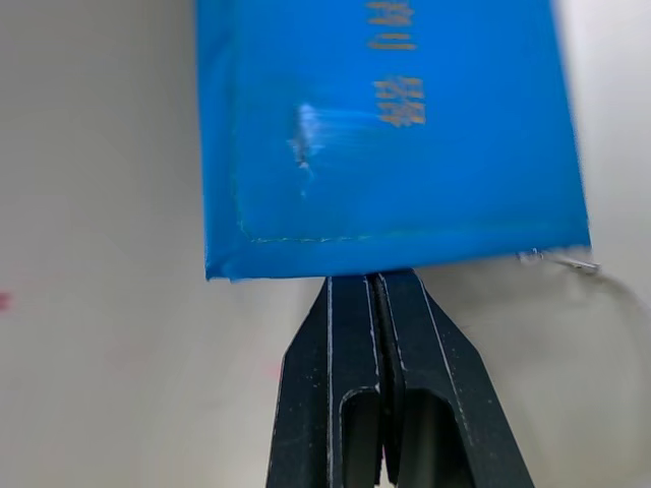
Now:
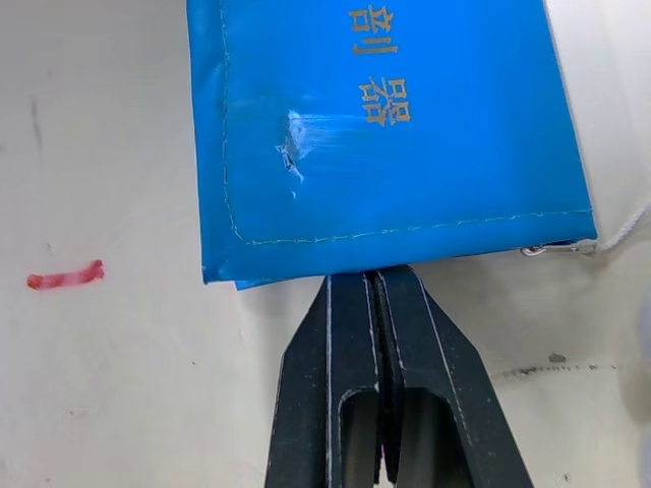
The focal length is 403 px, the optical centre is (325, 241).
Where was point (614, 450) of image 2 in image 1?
out of view
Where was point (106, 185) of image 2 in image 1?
[50, 223]
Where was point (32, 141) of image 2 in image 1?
out of view
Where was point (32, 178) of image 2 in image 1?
out of view
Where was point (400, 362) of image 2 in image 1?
on the gripper
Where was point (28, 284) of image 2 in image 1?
out of view
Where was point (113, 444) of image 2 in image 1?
out of view
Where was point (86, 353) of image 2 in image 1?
out of view
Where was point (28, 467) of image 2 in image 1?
out of view
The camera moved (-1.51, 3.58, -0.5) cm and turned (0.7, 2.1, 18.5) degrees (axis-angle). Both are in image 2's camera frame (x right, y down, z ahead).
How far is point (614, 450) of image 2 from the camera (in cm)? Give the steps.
In image 1: out of view, so can't triangulate
Depth by eye ~ 9.8 cm
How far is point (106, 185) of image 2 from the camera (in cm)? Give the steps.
In image 1: (50, 223)
Lens distortion: small
Corrected for the turn = (50, 223) rotated by (-0.7, -2.1, -18.5) degrees = (37, 320)
Parallax in y = 320 - 185 = 135 px
Pixels from centre = 320 - 241 = 79 px
Depth = (focal length * move down - pixels from centre * move ahead) / parallax = (403 * 3.58 - 79 * (-0.5)) / 135 = (1442.74 - (-39.5)) / 135 = 1482.24 / 135 = 11.0 cm
